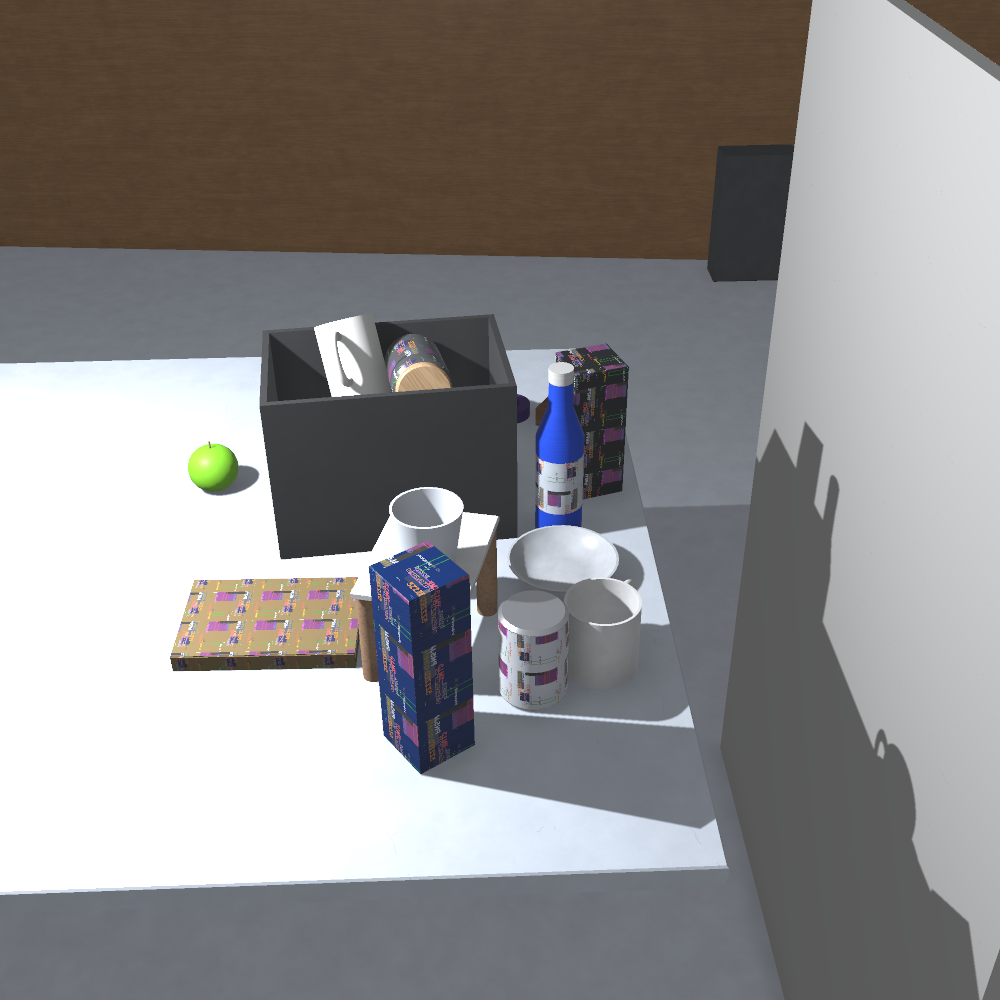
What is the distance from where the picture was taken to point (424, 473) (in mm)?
1487

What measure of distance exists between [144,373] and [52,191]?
3.18 metres

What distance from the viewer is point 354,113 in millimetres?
4473

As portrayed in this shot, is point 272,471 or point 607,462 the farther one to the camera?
point 607,462

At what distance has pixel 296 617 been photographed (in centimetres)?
140.0

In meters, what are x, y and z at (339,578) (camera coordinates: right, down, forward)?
(-0.192, 0.094, 1.460)

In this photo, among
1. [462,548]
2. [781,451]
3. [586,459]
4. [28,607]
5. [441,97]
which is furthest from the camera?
[441,97]

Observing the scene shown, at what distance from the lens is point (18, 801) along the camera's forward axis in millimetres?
1200

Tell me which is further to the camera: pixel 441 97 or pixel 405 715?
pixel 441 97

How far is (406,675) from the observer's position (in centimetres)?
116.4

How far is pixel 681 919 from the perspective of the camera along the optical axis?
2.19m

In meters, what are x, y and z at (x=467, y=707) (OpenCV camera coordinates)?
(-0.032, 0.207, 1.221)

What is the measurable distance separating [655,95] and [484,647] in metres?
3.43

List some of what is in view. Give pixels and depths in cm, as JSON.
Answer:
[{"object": "box", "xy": [424, 654], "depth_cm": 114.5}, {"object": "jar", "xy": [416, 365], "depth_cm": 145.6}]

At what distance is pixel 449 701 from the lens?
1.20 meters

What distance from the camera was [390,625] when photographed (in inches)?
45.41

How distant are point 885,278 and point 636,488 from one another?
0.42m

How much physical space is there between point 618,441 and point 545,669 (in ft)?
1.42
